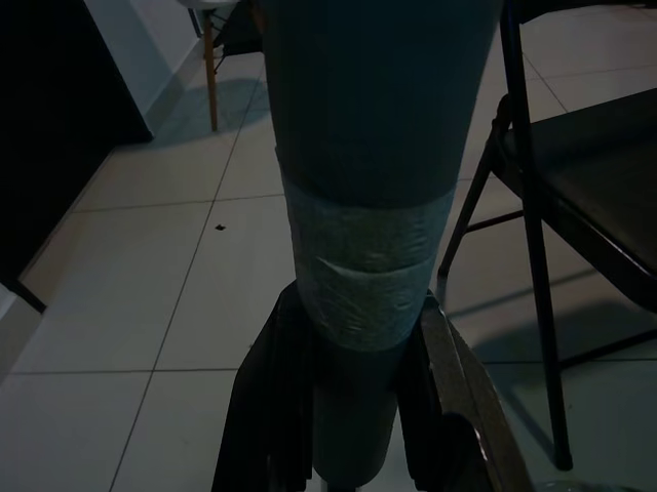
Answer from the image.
How much greater is the camera distance to the spot at pixel (x=219, y=231) than to the spot at pixel (x=503, y=108)? Give it in meters.
Answer: ~0.57 m
distance from camera to the spot at pixel (x=183, y=323)? Give it in meters.
Answer: ~0.91 m
Which of these is closer to the viewer: the spot at pixel (x=642, y=253) or the spot at pixel (x=374, y=306)?
Answer: The spot at pixel (x=374, y=306)
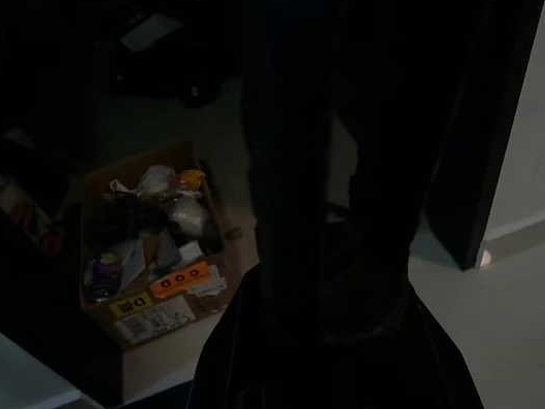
How much greater is the camera distance to the spot at pixel (x=504, y=231) than to the spot at pixel (x=500, y=169)? Give it in meters.
Answer: ~0.13 m
distance from camera to the spot at pixel (x=52, y=226)? Give it in meters.
Answer: ~1.11 m
Which of these is closer to the viewer: the spot at pixel (x=148, y=166) or the spot at pixel (x=508, y=144)?
Answer: The spot at pixel (x=508, y=144)
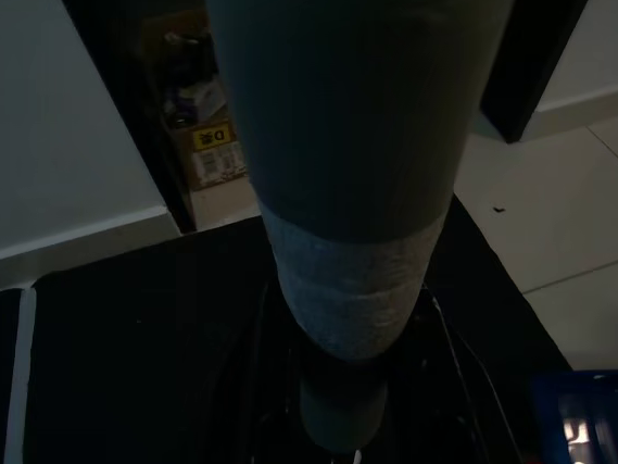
distance from camera to the spot at pixel (x=295, y=368)? Give it in meters.
Answer: ~0.07 m
Which of these is closer to the viewer: the spot at pixel (x=90, y=59) or the spot at pixel (x=187, y=237)?
Answer: The spot at pixel (x=90, y=59)
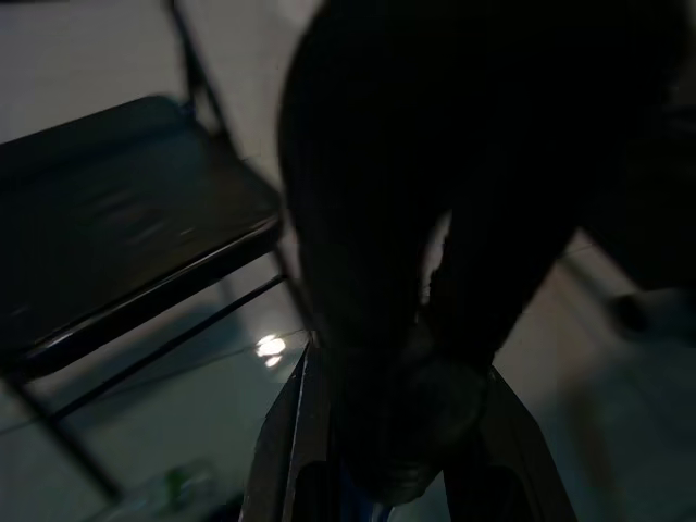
distance from camera to the spot at pixel (x=257, y=467)? Give it in meters.
Answer: ~0.07 m
Which of these is closer to the viewer: the spot at pixel (x=573, y=374) or the spot at pixel (x=14, y=345)?
Answer: The spot at pixel (x=14, y=345)
